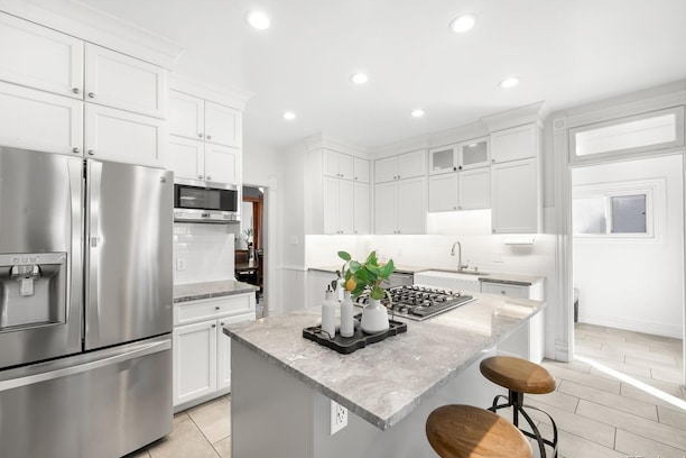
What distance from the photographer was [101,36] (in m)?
1.94

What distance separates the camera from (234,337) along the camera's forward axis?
145 cm

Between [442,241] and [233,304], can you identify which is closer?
[233,304]

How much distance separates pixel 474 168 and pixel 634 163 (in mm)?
2689

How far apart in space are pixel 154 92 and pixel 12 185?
3.41 feet

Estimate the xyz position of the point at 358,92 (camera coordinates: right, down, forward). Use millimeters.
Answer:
(147, -1340, 2971)

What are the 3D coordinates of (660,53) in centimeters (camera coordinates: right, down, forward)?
(246, -136, 237)

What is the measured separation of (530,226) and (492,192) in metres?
0.57

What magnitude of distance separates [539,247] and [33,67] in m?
4.71

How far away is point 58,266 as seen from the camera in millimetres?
1670

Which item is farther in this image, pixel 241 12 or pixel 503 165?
pixel 503 165

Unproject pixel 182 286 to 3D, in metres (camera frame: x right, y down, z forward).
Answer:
(-1.55, 0.56, 2.87)

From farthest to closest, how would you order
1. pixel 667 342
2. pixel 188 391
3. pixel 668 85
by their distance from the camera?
pixel 667 342 > pixel 668 85 > pixel 188 391

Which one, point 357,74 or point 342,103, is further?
point 342,103

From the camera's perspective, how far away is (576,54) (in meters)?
2.36

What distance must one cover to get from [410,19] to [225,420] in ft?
10.5

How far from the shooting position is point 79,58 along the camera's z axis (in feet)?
6.12

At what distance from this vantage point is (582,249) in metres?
4.95

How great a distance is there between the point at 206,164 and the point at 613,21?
10.7ft

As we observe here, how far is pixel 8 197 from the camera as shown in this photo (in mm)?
1535

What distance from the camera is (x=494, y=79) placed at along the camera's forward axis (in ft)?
8.94

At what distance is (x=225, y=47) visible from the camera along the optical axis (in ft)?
7.39

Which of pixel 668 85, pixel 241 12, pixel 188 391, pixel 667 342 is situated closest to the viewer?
pixel 241 12
